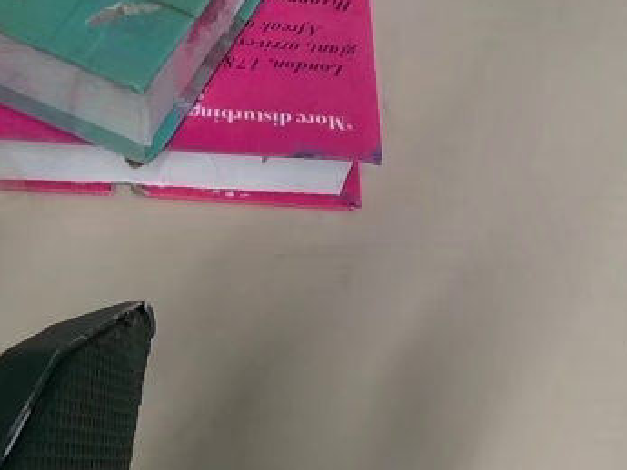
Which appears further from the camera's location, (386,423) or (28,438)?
(386,423)

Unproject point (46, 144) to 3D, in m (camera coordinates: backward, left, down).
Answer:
(-0.193, 0.071, -0.024)

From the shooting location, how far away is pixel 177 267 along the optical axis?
0.674 feet

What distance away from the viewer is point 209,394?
0.189 m

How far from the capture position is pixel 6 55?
181 mm

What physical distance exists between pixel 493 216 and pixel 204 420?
0.111 m

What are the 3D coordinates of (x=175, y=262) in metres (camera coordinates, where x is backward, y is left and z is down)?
(-0.206, 0.039, 0.008)

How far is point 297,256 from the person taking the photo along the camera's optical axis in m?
0.214

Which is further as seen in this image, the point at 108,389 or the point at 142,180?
the point at 142,180

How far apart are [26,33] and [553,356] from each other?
0.167 metres

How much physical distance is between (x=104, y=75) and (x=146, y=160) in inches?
1.06

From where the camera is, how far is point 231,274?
0.207 metres

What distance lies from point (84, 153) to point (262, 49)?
0.062 meters

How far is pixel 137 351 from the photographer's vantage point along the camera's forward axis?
3.91 inches

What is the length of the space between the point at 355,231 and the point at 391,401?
54 millimetres

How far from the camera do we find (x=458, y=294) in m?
0.215

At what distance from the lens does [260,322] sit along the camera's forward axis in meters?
0.201

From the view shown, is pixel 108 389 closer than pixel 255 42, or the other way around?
pixel 108 389

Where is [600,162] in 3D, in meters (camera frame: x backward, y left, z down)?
(-0.248, -0.101, -0.025)

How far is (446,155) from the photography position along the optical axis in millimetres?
240

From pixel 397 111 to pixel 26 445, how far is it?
0.654ft
